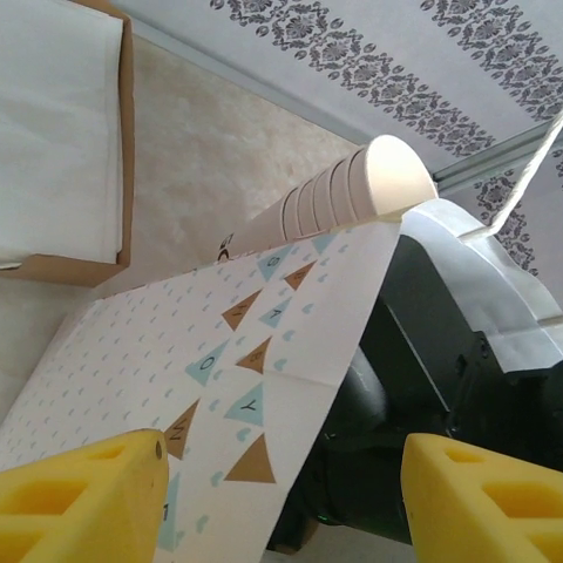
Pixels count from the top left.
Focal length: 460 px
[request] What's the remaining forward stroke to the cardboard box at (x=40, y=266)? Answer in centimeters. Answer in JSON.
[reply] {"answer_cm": 20}
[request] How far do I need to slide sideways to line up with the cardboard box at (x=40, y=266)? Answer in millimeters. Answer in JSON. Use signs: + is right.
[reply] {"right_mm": -156}
